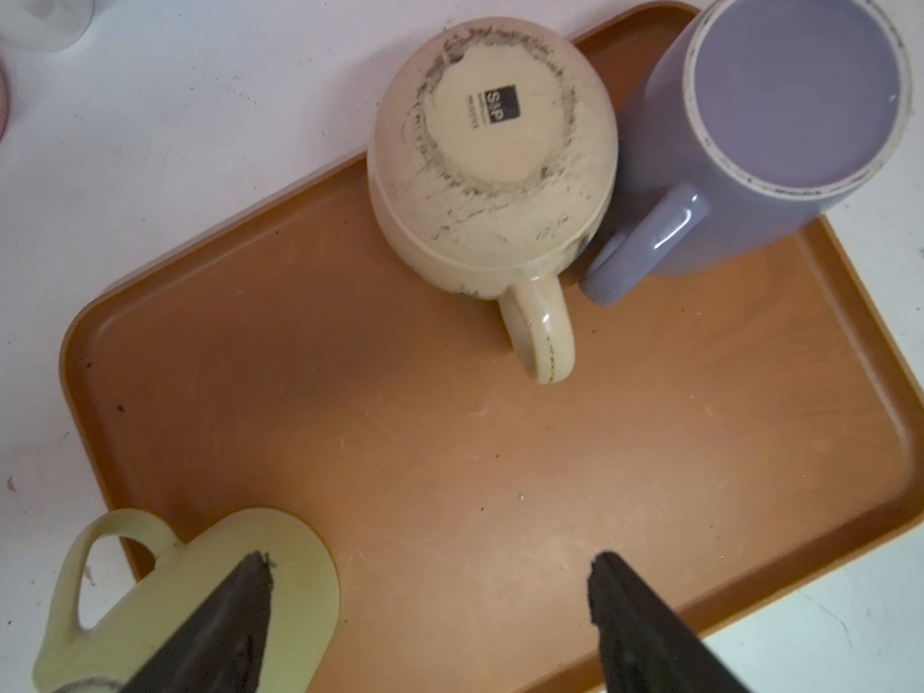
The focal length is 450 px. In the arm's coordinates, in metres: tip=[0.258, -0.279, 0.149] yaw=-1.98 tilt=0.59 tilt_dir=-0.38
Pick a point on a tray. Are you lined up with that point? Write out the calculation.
Tray: at (479, 461)
Where the gripper would land: (435, 467)
Gap right in the picture: about 0.023 m
Gap up in the picture: about 0.003 m
Picture right, in the arm's axes = (cos(yaw), sin(yaw)) = (cos(-1.98), sin(-1.98)) = (-0.398, -0.917)
Picture up, in the arm's axes = (-sin(yaw), cos(yaw)) = (0.917, -0.398)
Move = gap right * picture right + gap up * picture up = 0.023 * (-0.398, -0.917) + 0.003 * (0.917, -0.398) = (-0.006, -0.022) m
Target = tip + move = (0.258, -0.279) + (-0.006, -0.022) = (0.252, -0.301) m
Length of the move = sqrt((-0.006)^2 + (-0.022)^2) = 0.023 m
Lined up (within 0.02 m)? 0.023 >= 0.02, so no
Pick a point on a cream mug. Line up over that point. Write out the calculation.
Cream mug: at (493, 142)
Where the gripper would land: (435, 467)
Gap right in the picture: about 0.021 m
Gap up in the picture: about 0.114 m
Picture right, in the arm's axes = (cos(yaw), sin(yaw)) = (cos(-1.98), sin(-1.98)) = (-0.398, -0.917)
Picture up, in the arm's axes = (-sin(yaw), cos(yaw)) = (0.917, -0.398)
Move = gap right * picture right + gap up * picture up = 0.021 * (-0.398, -0.917) + 0.114 * (0.917, -0.398) = (0.096, -0.065) m
Target = tip + move = (0.258, -0.279) + (0.096, -0.065) = (0.354, -0.344) m
Length of the move = sqrt(0.096^2 + (-0.065)^2) = 0.116 m
Already lined up (within 0.02 m)? 0.116 >= 0.02, so no
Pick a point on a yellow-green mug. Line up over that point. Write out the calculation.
Yellow-green mug: at (160, 592)
Where the gripper would land: (435, 467)
Gap right in the picture: about -0.099 m
Gap up in the picture: about -0.030 m
Picture right, in the arm's axes = (cos(yaw), sin(yaw)) = (cos(-1.98), sin(-1.98)) = (-0.398, -0.917)
Picture up, in the arm's axes = (-sin(yaw), cos(yaw)) = (0.917, -0.398)
Move = gap right * picture right + gap up * picture up = -0.099 * (-0.398, -0.917) + (-0.030) * (0.917, -0.398) = (0.012, 0.103) m
Target = tip + move = (0.258, -0.279) + (0.012, 0.103) = (0.270, -0.176) m
Length of the move = sqrt(0.012^2 + 0.103^2) = 0.104 m
Already lined up (within 0.02 m)? 0.104 >= 0.02, so no
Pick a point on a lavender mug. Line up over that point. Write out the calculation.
Lavender mug: at (791, 88)
Where the gripper would land: (435, 467)
Gap right in the picture: about 0.120 m
Gap up in the picture: about 0.130 m
Picture right, in the arm's axes = (cos(yaw), sin(yaw)) = (cos(-1.98), sin(-1.98)) = (-0.398, -0.917)
Picture up, in the arm's axes = (-sin(yaw), cos(yaw)) = (0.917, -0.398)
Move = gap right * picture right + gap up * picture up = 0.120 * (-0.398, -0.917) + 0.130 * (0.917, -0.398) = (0.071, -0.162) m
Target = tip + move = (0.258, -0.279) + (0.071, -0.162) = (0.329, -0.441) m
Length of the move = sqrt(0.071^2 + (-0.162)^2) = 0.177 m
Already lined up (within 0.02 m)? 0.177 >= 0.02, so no
